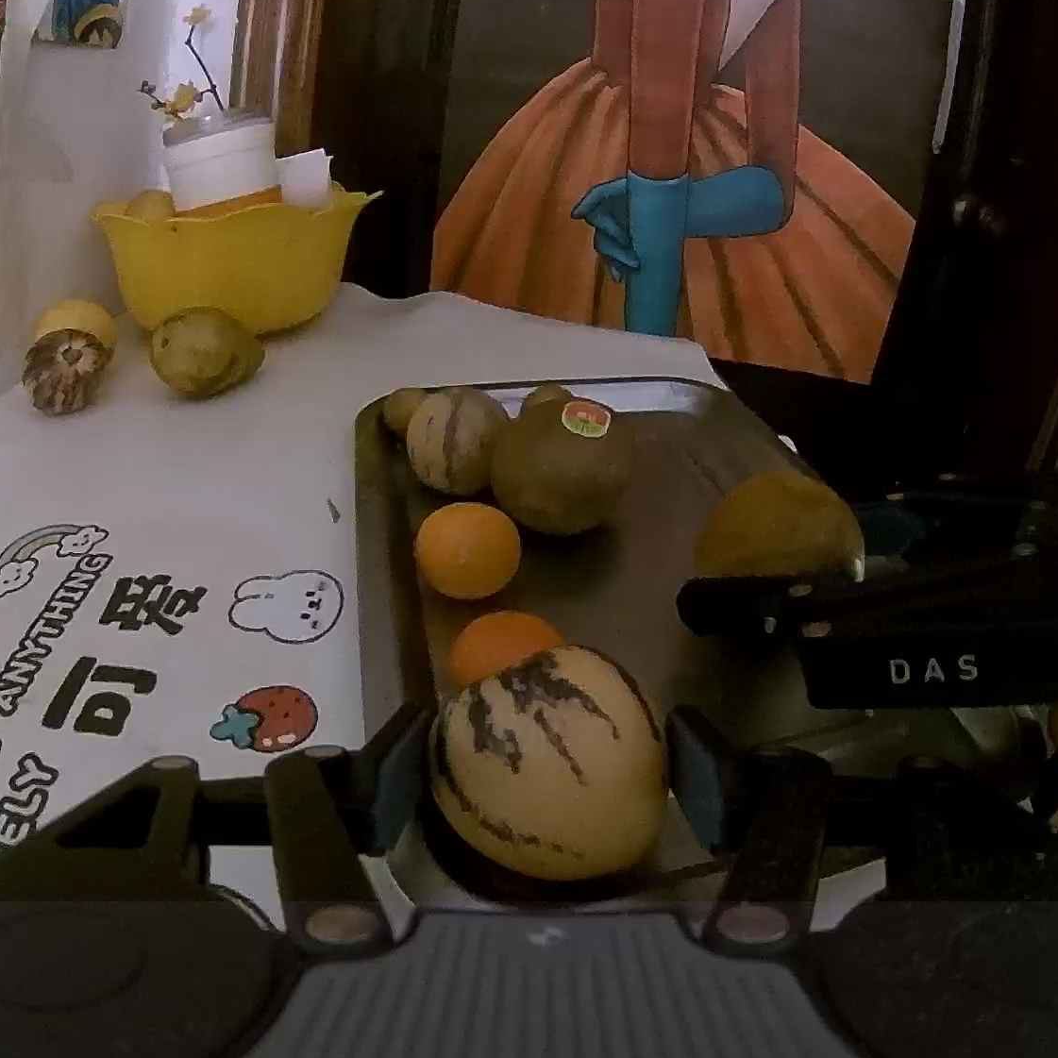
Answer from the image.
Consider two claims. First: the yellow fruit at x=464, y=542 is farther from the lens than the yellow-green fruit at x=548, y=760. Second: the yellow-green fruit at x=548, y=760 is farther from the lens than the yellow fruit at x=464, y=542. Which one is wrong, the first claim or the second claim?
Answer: the second claim
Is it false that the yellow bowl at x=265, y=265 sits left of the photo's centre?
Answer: no
